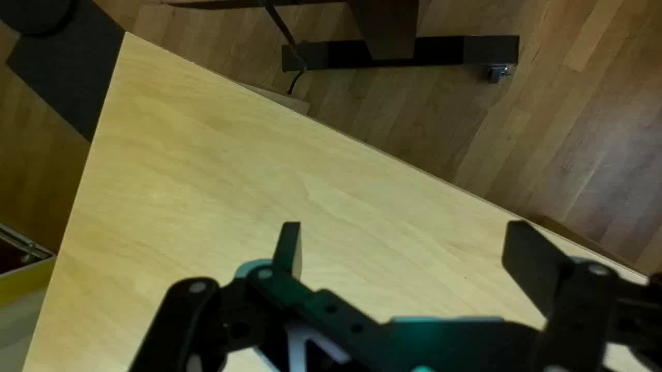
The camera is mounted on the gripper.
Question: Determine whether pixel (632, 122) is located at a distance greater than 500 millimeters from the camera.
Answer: yes

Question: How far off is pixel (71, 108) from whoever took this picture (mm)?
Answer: approx. 1173 millimeters

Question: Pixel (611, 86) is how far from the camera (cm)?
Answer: approx. 101.5 centimeters

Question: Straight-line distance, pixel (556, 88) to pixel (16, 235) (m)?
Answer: approx. 1.985 meters

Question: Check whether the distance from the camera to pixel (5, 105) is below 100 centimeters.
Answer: no

